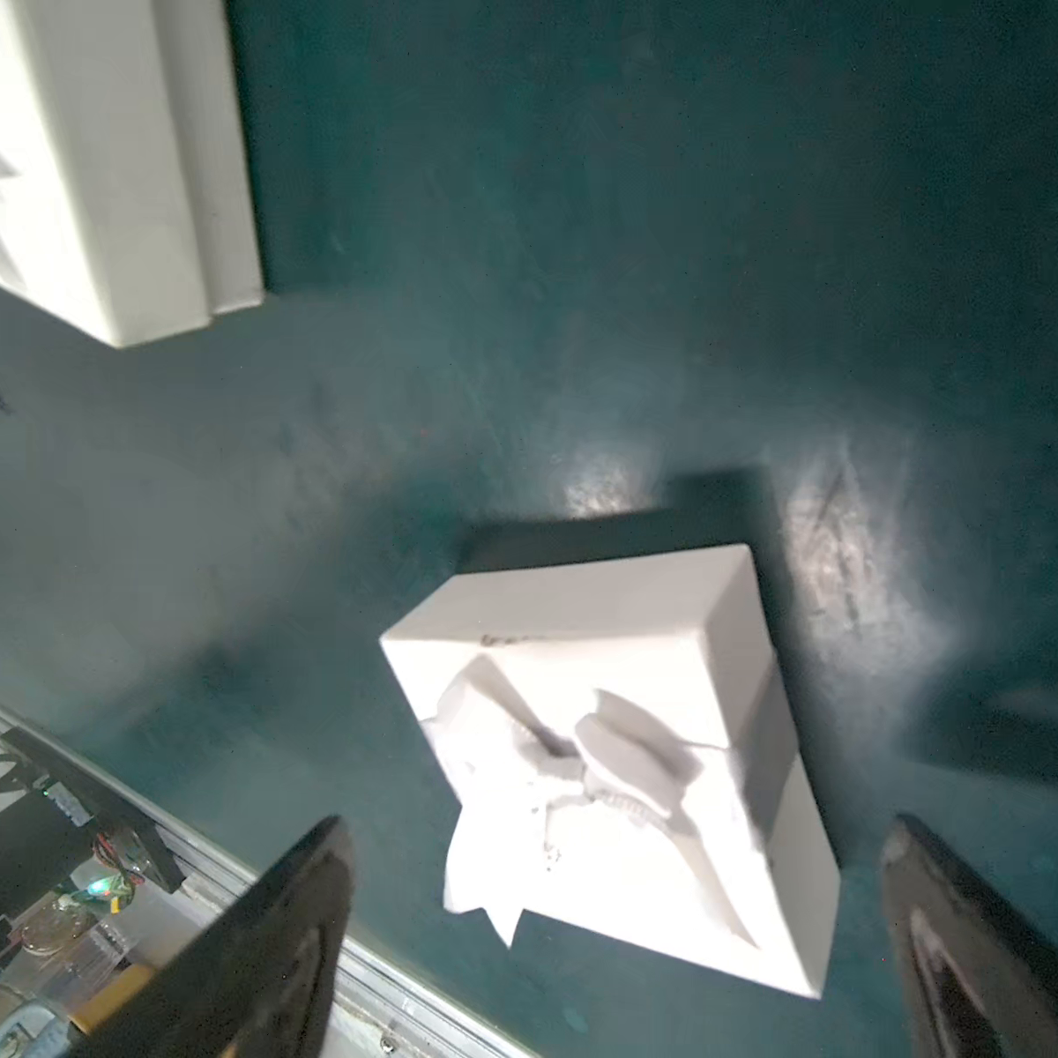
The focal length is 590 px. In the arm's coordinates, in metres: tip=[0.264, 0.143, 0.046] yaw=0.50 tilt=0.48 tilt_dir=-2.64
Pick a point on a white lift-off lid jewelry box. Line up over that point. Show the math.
White lift-off lid jewelry box: at (28, 130)
Where the gripper would land: (630, 816)
Gap right in the image ~ -0.106 m
Gap up in the image ~ 0.096 m
Image right, in the arm's axes = (cos(yaw), sin(yaw)) = (cos(0.50), sin(0.50)) = (0.878, 0.479)
Image up, in the arm's axes = (-sin(yaw), cos(yaw)) = (-0.479, 0.878)
Move = gap right * image right + gap up * image up = -0.106 * (0.878, 0.479) + 0.096 * (-0.479, 0.878) = (-0.139, 0.034) m
New position = tip + move = (0.264, 0.143) + (-0.139, 0.034) = (0.125, 0.177) m
Distance to move = sqrt((-0.139)**2 + 0.034**2) = 0.143 m
Lined up to begin with (within 0.02 m)? 0.143 >= 0.02, so no
